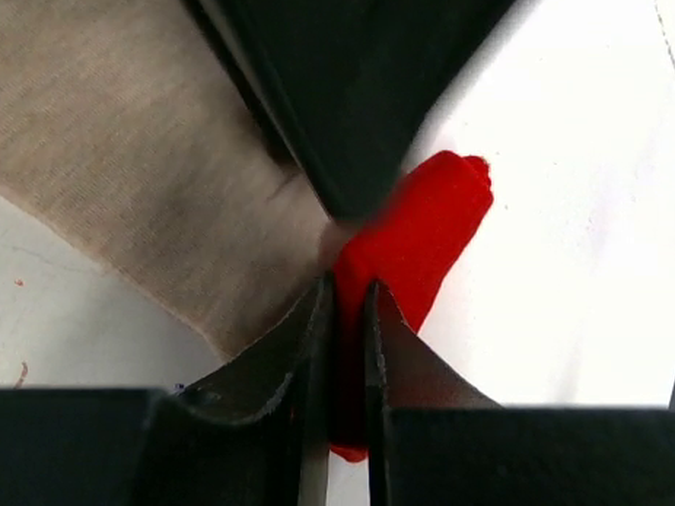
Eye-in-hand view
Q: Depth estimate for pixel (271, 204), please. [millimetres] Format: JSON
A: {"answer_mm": 161}
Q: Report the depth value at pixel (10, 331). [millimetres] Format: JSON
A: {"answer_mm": 132}
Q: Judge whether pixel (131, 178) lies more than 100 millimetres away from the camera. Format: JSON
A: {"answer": true}
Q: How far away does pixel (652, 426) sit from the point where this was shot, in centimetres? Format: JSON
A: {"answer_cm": 3.3}
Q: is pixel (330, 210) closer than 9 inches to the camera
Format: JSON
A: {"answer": true}
